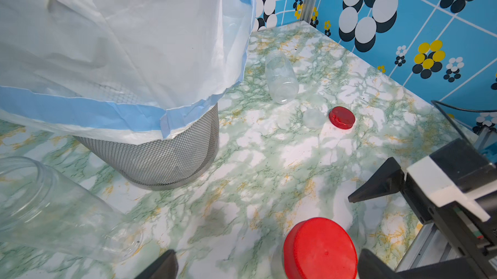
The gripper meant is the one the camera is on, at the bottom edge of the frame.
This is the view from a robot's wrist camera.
1. To aim straight at the white plastic bag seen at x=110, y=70, how far up or down in the gripper frame should the gripper travel?
3.1 in up
2. Tool tip moves 4 in along its heading. Still short of the jar seen at x=48, y=214 afterwards? True or false?
false
3. Say whether the arm needs to shift left or right to align with the white plastic bag.
left
4. What direction, left or right, puts the gripper in line with the jar seen at x=48, y=214?
left
